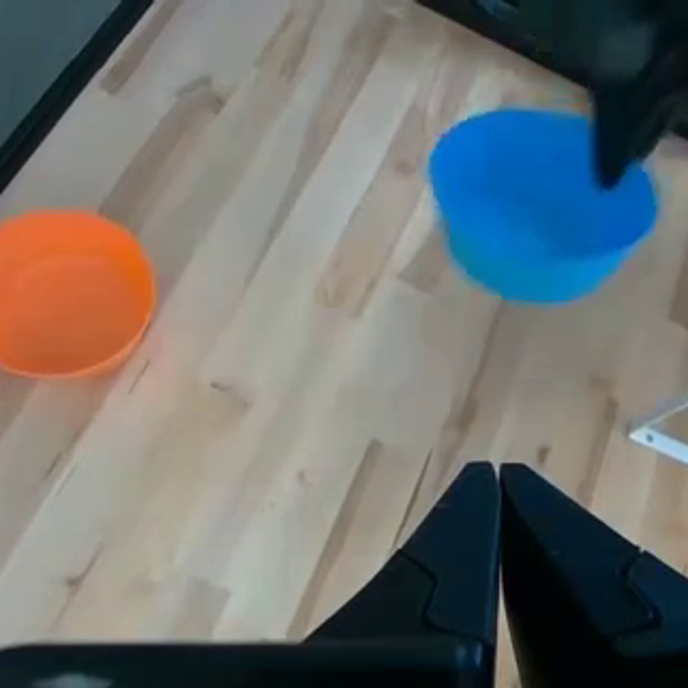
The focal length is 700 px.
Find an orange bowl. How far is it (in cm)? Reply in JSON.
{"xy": [52, 275], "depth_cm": 48.7}
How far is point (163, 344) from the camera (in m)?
0.498
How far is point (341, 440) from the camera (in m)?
0.509
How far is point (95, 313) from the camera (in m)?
0.487
